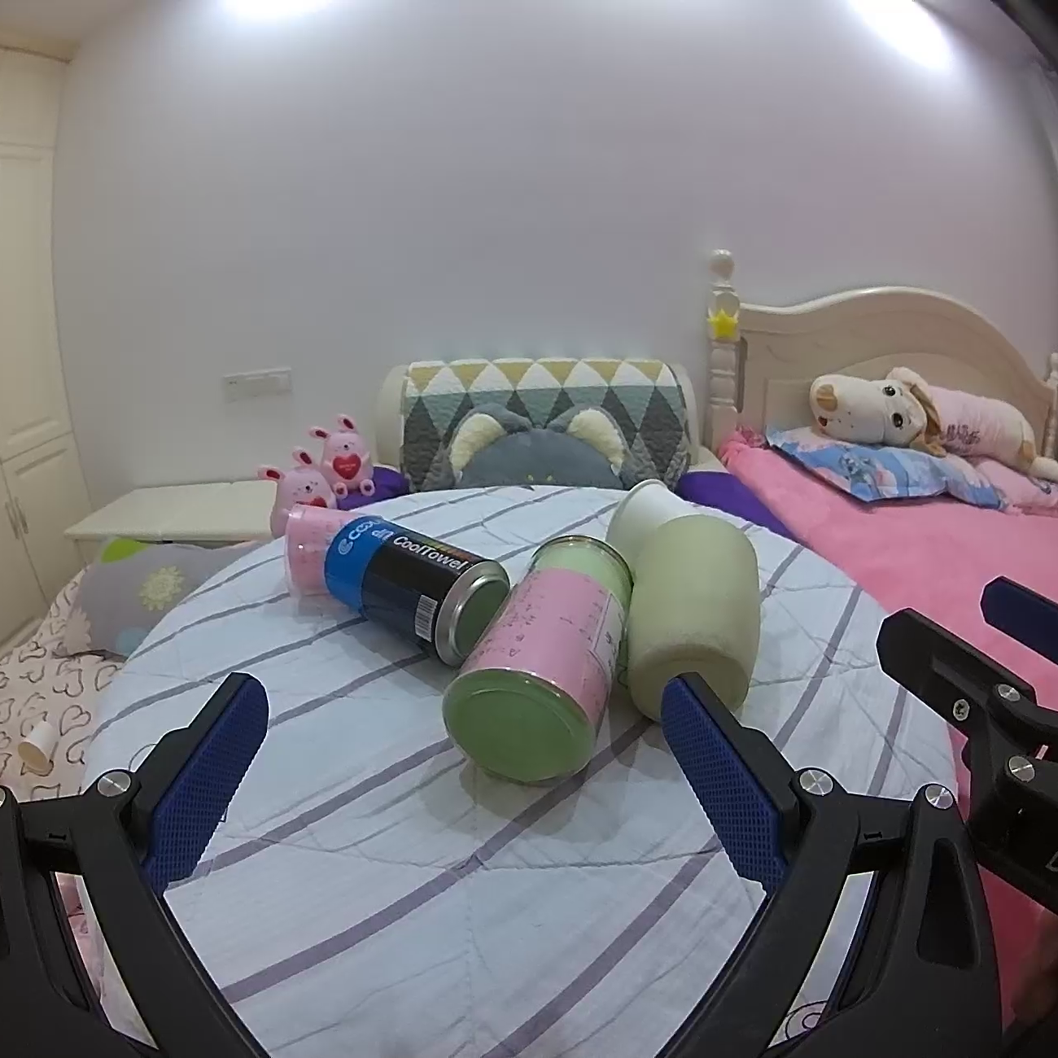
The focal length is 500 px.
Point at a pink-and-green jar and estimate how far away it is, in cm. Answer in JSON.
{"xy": [542, 664], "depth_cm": 18.7}
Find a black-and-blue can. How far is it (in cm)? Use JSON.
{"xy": [419, 587], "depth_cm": 27.2}
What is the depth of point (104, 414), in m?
1.469
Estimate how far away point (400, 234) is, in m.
1.124
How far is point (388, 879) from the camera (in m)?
0.158
